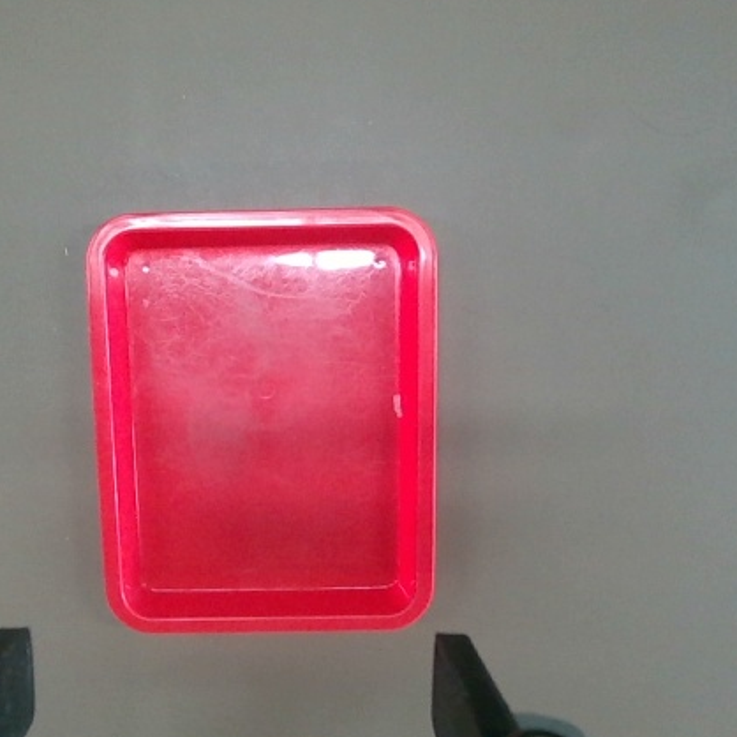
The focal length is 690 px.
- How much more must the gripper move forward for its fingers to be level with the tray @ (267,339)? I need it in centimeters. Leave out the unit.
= 39.7
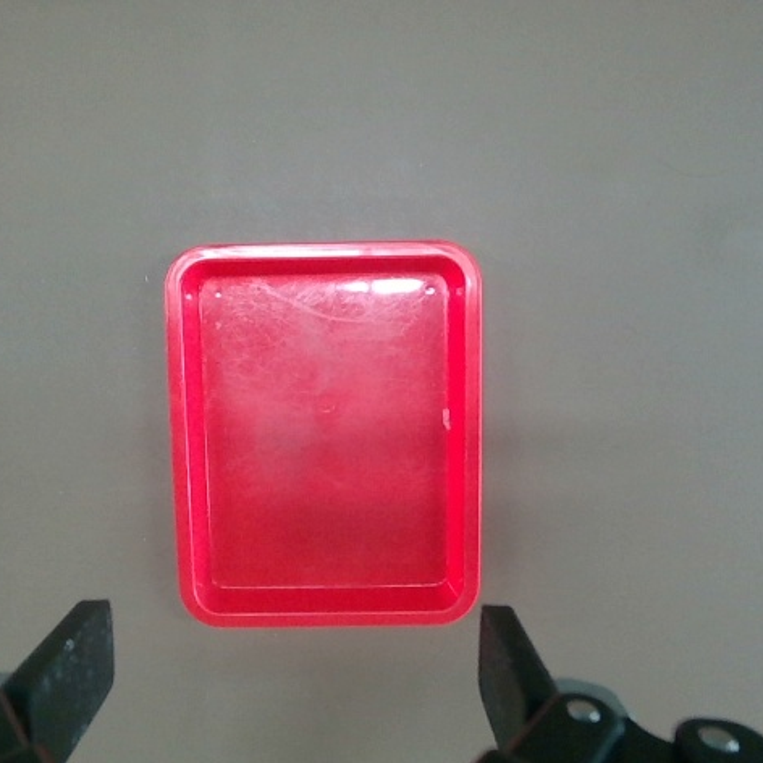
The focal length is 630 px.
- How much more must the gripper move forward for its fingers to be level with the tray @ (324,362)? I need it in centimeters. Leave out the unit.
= 40.1
